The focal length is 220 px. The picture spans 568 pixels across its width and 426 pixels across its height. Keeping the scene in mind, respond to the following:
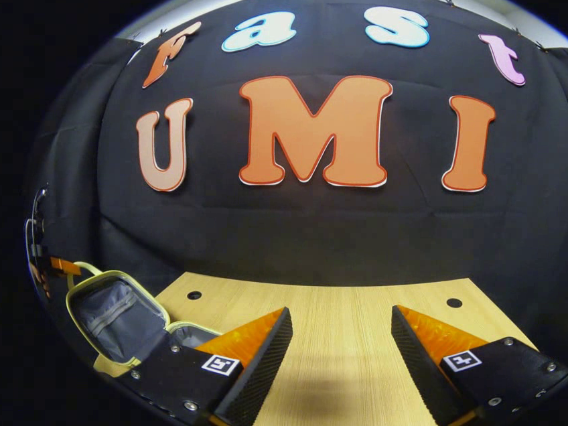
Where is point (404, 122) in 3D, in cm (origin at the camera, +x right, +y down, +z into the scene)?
(26.0, -24.1, 40.0)

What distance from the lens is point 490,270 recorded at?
1.546 feet

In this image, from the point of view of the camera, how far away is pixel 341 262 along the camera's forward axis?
59.2 cm

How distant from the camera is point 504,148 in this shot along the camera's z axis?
0.329 metres

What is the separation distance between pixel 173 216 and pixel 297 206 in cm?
43.4

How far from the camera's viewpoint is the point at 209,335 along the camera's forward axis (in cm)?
40.5

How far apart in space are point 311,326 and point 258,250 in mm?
289

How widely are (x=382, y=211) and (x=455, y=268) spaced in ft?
1.193

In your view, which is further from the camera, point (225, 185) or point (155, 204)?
point (155, 204)

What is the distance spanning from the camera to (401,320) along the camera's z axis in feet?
0.352

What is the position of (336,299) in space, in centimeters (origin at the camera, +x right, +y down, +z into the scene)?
(14.6, 29.6, 58.7)

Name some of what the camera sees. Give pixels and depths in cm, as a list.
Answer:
- bare wooden table [341, 291]: 61.8 cm

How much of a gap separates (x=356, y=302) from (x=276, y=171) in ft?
1.544

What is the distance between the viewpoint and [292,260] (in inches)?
24.67

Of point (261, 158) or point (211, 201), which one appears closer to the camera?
point (261, 158)

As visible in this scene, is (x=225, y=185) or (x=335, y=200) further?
(x=225, y=185)

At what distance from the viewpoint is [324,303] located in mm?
576

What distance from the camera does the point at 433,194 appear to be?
1.460 feet
